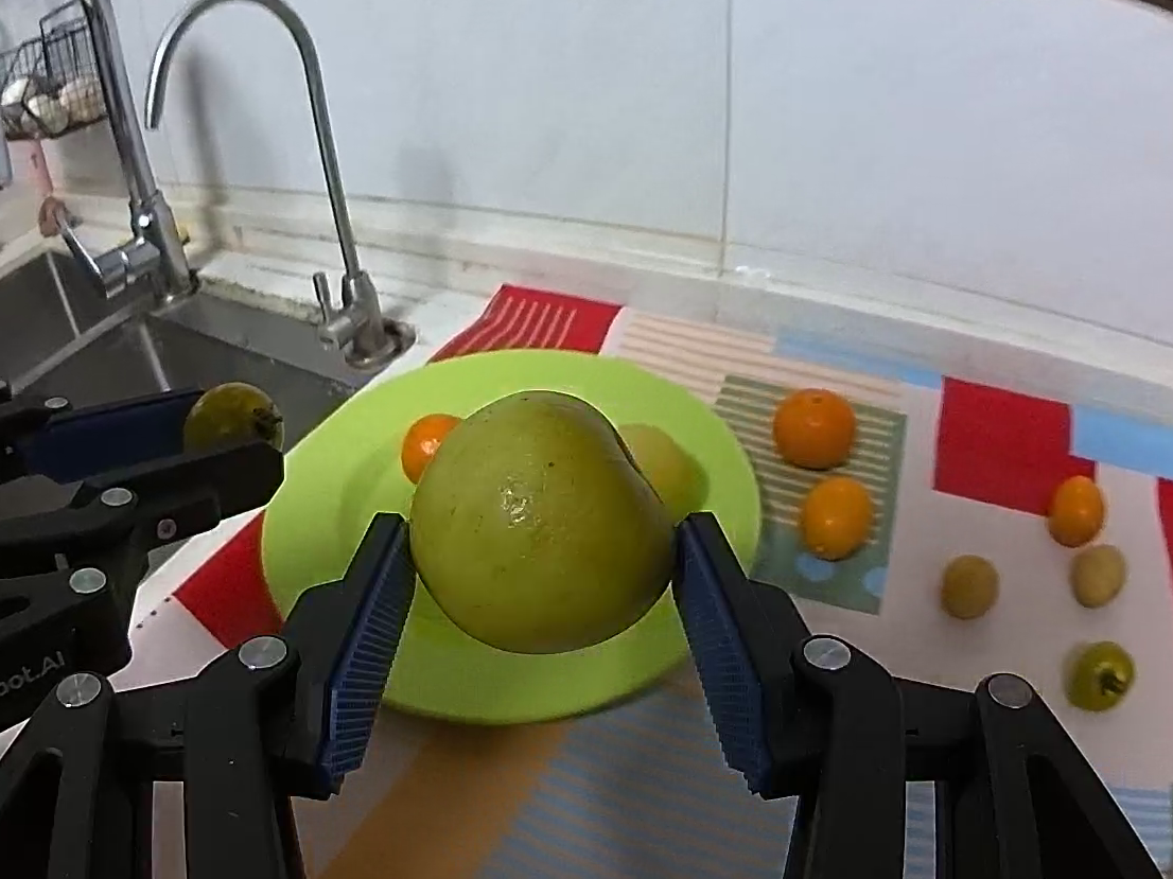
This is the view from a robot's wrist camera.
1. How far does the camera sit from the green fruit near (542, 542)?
About 3.8 inches
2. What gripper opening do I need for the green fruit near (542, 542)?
About 1.6 inches
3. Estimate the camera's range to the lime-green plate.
About 12.0 inches
